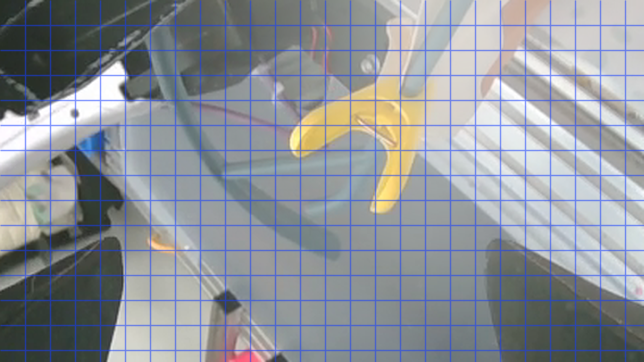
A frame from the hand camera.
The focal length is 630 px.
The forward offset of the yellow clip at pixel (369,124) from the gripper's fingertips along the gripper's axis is 5 cm.
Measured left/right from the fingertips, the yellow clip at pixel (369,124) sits 2 cm right.
